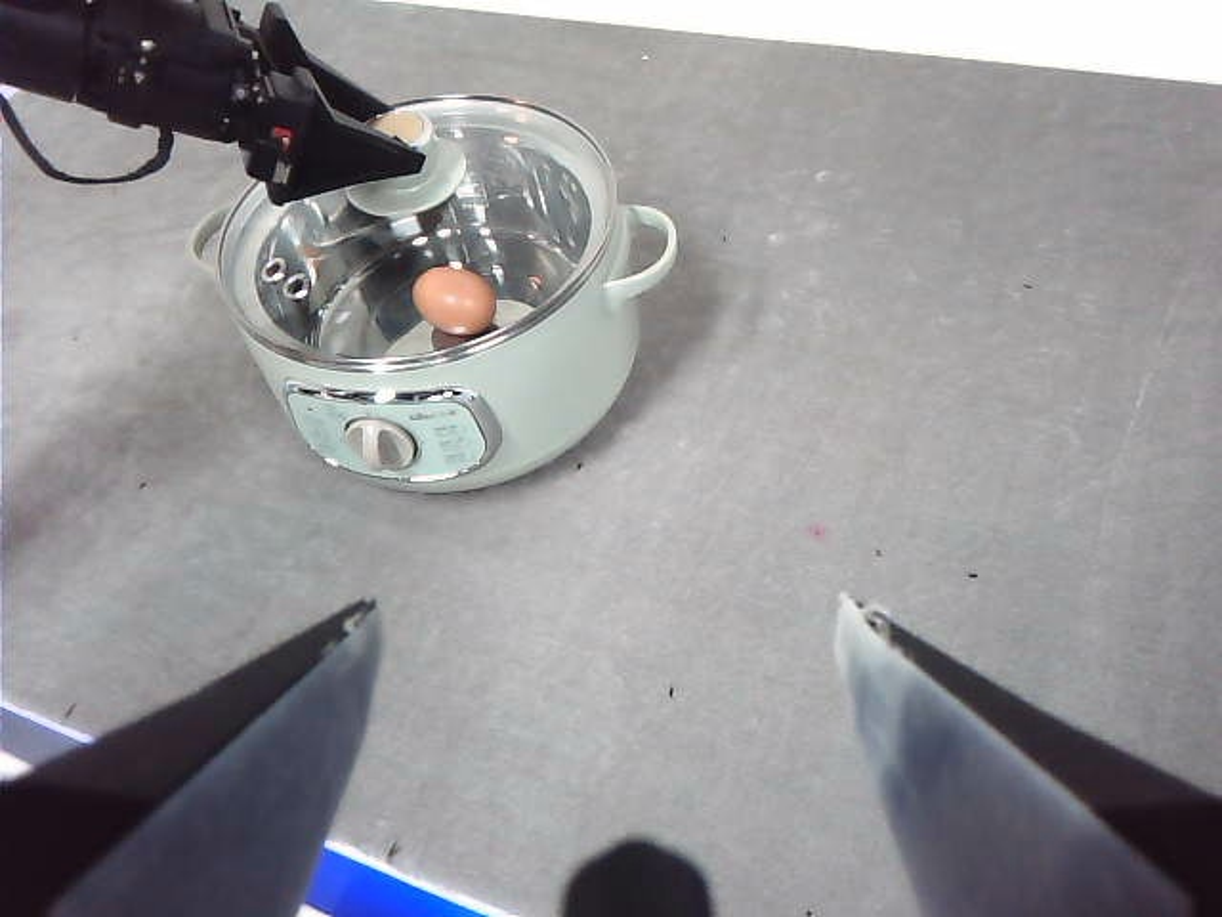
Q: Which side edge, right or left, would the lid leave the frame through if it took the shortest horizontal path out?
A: left
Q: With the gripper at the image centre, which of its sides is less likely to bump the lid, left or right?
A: right
